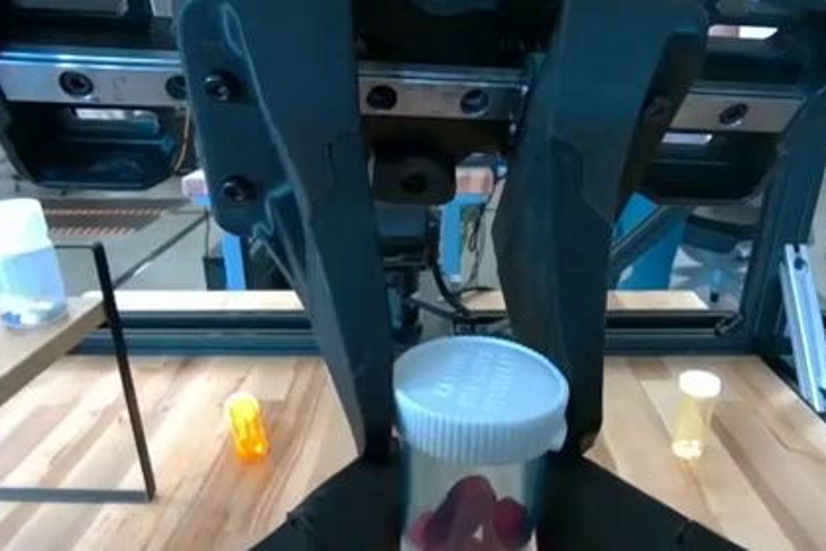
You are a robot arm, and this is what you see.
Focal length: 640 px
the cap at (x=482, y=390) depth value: 3.8 in
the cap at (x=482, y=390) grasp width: 1.0 in
